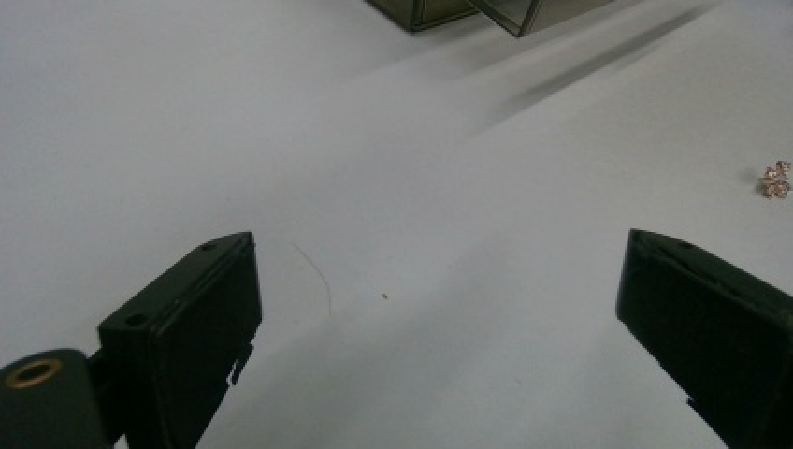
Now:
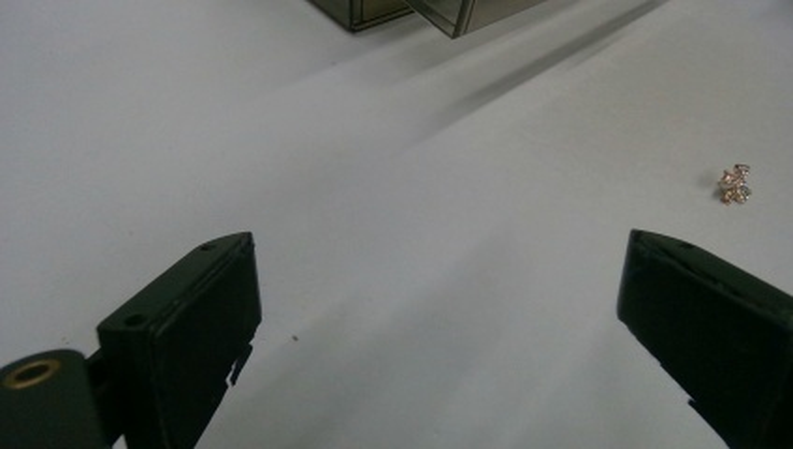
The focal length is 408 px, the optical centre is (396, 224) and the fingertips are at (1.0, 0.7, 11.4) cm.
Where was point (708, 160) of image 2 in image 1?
[749, 157]
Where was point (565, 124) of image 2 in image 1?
[612, 122]
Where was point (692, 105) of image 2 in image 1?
[731, 109]
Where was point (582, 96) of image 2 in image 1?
[627, 97]
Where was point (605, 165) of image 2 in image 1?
[650, 161]
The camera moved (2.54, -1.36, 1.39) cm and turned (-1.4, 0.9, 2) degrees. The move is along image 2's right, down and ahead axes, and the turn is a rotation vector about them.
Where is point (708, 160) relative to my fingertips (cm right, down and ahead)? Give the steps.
Match in image 1: (749, 157)
Lens distortion: small
Corrected for the turn = (749, 157) rotated by (1.4, -0.9, -2) degrees = (737, 136)
Shift in x = 737 - 708 = 29 px
Pixels from centre = 737 - 396 = 341 px
Depth = (focal length · move right - pixels from centre · move ahead) / shift = (408 · 2.54 - 341 · 1.39) / 29 = (1036.32 - 473.99) / 29 = 562.33 / 29 = 19.4 cm
Right of the camera ≈ 15.0 cm
Down from the camera ≈ -3.1 cm
From the fingertips = (right, down, depth) - fingertips = (15.0, -3.1, 19.4) - (1.0, 0.7, 11.4) = (14.0, -3.8, 8.0) cm
Would the fingertips close on that exact spot? no
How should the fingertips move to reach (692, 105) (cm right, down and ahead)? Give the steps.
Match in image 1: (731, 109)
Lens distortion: small
Corrected for the turn = (731, 109) rotated by (1.4, -0.9, -2) degrees = (719, 88)
Shift in x = 719 - 692 = 27 px
Pixels from centre = 719 - 396 = 323 px
Depth = (focal length · move right - pixels from centre · move ahead) / shift = (408 · 2.54 - 323 · 1.39) / 27 = (1036.32 - 448.97) / 27 = 587.35 / 27 = 21.8 cm
Right of the camera ≈ 16.0 cm
Down from the camera ≈ -6.5 cm
From the fingertips = (right, down, depth) - fingertips = (16.0, -6.5, 21.8) - (1.0, 0.7, 11.4) = (15.0, -7.2, 10.4) cm
Would the fingertips close on that exact spot? no
